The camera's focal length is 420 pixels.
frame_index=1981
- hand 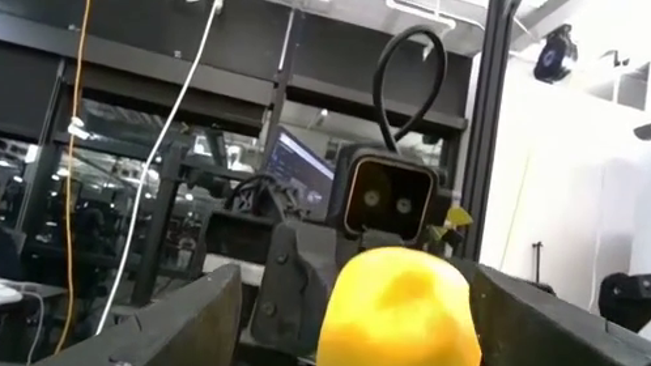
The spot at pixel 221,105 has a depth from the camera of 11.0 feet.
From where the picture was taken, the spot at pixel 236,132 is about 11.5 feet away.
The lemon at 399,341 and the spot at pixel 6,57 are 12.4 feet apart.
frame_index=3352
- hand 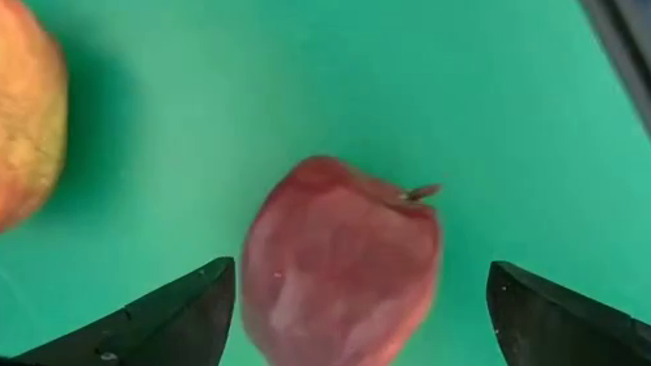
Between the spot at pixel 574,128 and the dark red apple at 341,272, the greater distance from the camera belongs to the spot at pixel 574,128.
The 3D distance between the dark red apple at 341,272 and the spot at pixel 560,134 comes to 0.4 feet.
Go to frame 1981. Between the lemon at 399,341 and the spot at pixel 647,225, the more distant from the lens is the spot at pixel 647,225.
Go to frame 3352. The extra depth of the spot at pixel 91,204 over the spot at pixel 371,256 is 0.2 feet.
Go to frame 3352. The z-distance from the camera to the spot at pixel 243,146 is 0.6 feet.
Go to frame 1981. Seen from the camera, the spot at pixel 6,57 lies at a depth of 9.8 feet.
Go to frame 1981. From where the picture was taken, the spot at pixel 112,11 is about 10.2 feet away.
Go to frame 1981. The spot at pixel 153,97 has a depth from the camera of 10.4 feet.
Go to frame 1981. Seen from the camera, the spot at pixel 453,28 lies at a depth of 11.2 feet.
